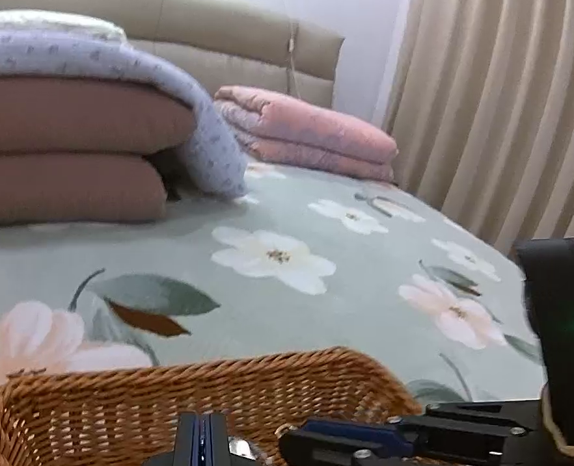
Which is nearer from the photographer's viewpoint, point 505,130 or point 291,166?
point 291,166

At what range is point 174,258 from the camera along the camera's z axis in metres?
0.497

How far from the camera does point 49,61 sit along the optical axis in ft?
1.422

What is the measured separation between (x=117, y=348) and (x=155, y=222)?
30.6 cm

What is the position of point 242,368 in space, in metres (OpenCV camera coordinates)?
(-0.028, 0.088, 0.249)

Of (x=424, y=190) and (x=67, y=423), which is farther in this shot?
(x=424, y=190)

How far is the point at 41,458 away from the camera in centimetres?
17.3

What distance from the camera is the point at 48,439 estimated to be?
0.585 ft

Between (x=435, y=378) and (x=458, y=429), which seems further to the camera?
(x=435, y=378)

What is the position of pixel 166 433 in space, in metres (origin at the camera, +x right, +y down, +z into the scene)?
(-0.073, 0.125, 0.220)

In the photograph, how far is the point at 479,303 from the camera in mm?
690

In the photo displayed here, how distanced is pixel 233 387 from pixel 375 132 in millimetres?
1360

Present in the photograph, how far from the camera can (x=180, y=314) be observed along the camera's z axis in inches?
15.30

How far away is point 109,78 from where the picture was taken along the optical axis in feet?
1.650

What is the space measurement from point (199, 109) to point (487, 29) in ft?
5.760

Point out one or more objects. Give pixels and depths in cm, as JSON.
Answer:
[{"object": "pink quilt", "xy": [305, 134], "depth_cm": 129.1}]

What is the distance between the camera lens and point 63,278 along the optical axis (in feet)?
1.267

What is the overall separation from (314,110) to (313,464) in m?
1.265
